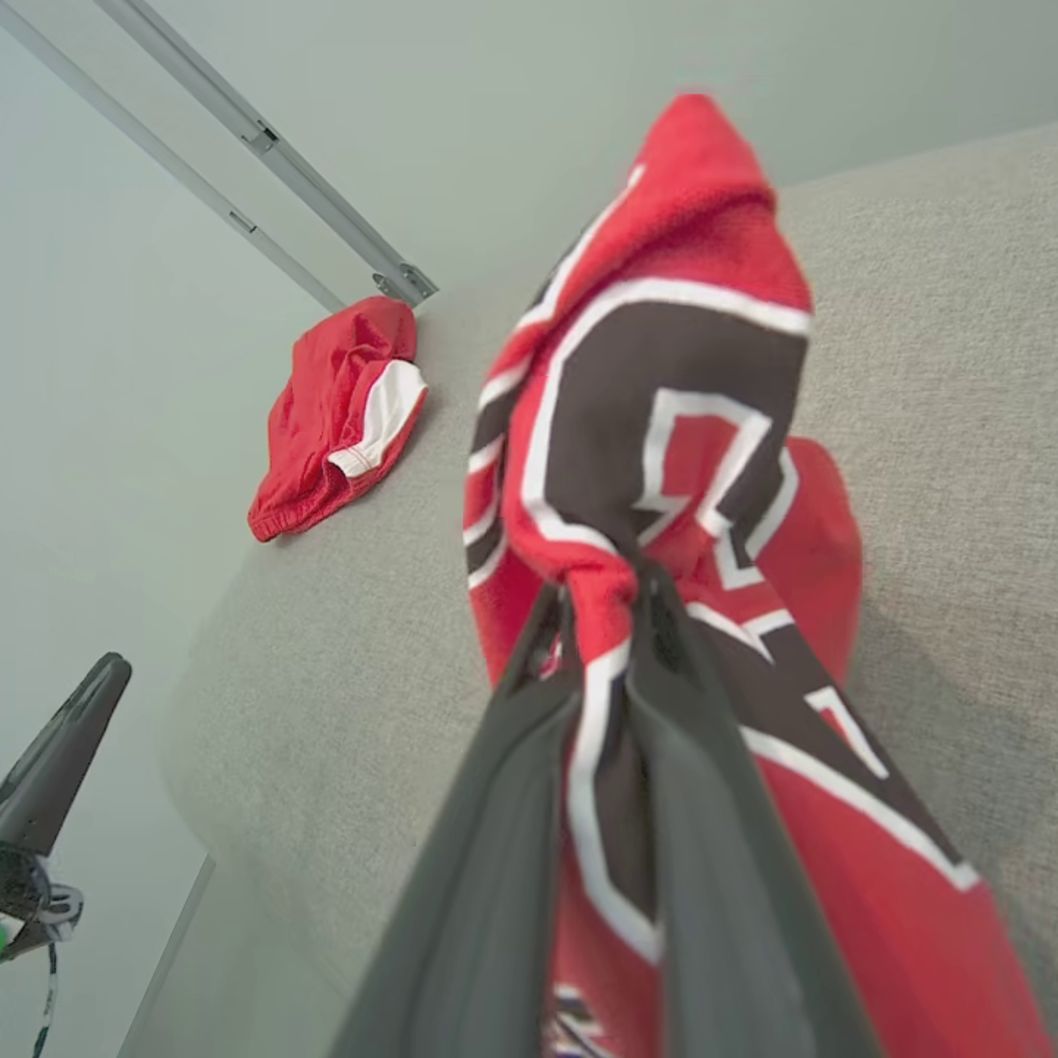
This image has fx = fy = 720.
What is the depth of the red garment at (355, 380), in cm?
57.8
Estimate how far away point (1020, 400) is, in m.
0.260
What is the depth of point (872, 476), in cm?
27.9
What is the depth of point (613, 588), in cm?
8.3
